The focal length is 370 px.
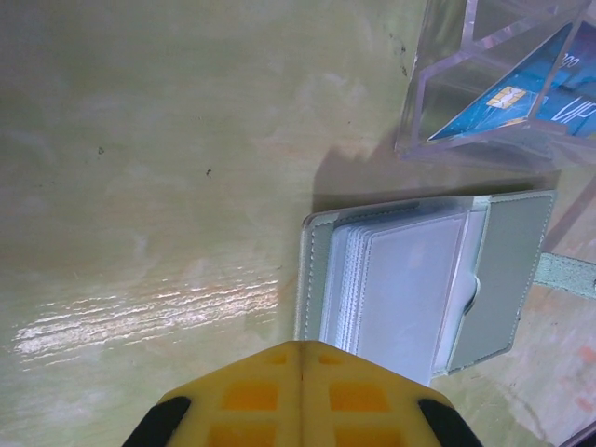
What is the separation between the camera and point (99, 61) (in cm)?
8.6

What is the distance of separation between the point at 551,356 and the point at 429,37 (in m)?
0.28

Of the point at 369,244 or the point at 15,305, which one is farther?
the point at 369,244

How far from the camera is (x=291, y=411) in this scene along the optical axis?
2.39 inches

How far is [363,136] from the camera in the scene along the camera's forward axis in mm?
131

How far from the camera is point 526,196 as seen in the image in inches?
7.24

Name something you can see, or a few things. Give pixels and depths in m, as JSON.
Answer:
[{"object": "table", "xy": [140, 140], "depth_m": 0.096}, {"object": "card holder", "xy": [428, 289], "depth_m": 0.158}]

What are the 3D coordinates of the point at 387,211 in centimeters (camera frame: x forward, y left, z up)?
(14.3, -3.5, 0.4)

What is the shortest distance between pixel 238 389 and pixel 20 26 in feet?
0.29

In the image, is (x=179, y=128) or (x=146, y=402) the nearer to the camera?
(x=179, y=128)

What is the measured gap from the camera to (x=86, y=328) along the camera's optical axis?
0.342 feet

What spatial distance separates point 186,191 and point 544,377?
334 mm

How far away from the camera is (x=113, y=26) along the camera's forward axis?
0.09 m

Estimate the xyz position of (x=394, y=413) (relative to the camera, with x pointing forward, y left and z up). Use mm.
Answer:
(60, -16, -32)

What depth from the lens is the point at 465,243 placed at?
170mm

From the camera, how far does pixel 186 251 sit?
0.368ft

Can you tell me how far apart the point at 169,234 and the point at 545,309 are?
266 mm

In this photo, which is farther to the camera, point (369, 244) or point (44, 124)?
point (369, 244)
